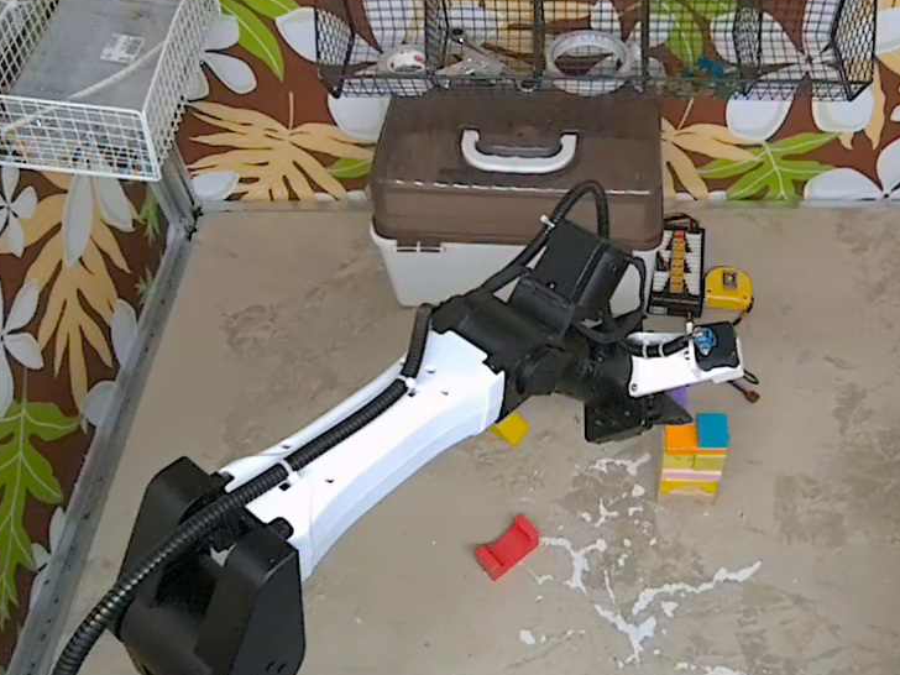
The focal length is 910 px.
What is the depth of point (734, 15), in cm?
100.4
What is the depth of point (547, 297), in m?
0.66
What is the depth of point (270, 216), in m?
1.27
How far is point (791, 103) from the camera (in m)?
1.14
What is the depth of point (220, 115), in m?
1.15
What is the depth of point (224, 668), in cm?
45.0
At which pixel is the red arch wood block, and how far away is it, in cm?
(498, 559), 89.8 cm
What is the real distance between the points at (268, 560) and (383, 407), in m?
0.12
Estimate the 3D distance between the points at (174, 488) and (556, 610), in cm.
50.4
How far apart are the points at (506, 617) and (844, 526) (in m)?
0.36
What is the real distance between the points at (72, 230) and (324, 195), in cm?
33.9
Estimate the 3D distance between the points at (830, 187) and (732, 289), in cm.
25.0
